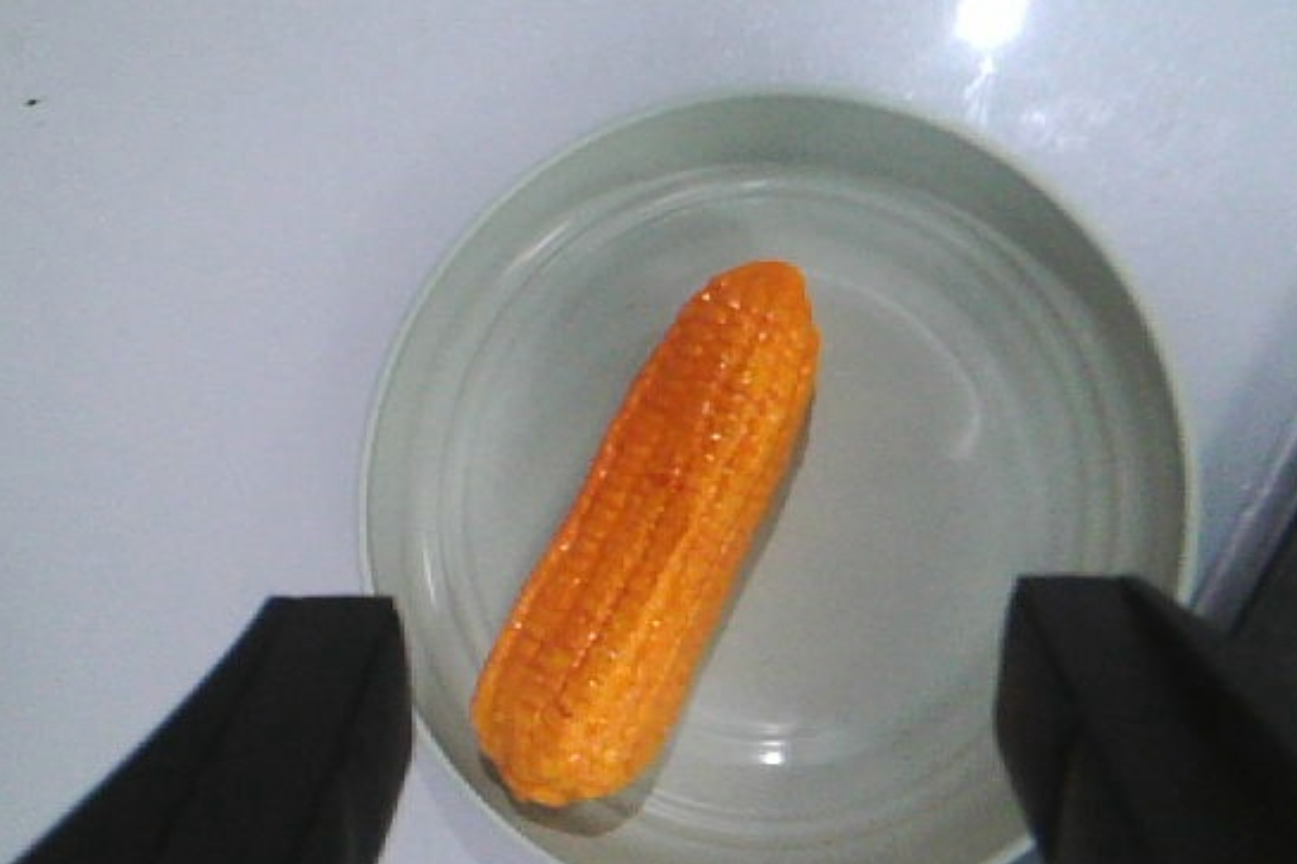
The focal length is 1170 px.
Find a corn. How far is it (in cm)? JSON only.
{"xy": [612, 624], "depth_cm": 25.5}
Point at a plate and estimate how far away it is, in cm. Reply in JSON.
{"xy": [993, 439], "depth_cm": 28.7}
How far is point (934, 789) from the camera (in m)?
0.266
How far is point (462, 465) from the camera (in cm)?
30.7
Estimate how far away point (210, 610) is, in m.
0.321
